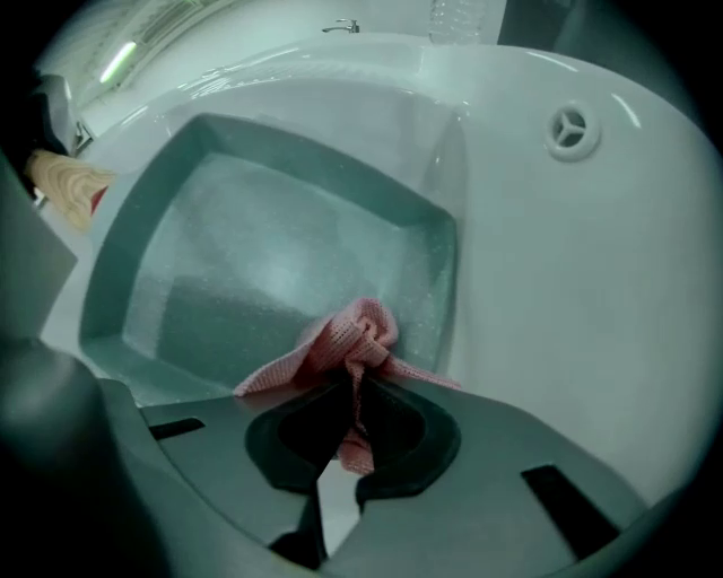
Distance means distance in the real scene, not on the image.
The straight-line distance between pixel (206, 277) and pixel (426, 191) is 0.18 metres.
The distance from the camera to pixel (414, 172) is 0.13 metres.
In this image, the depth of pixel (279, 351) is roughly 0.10 metres.
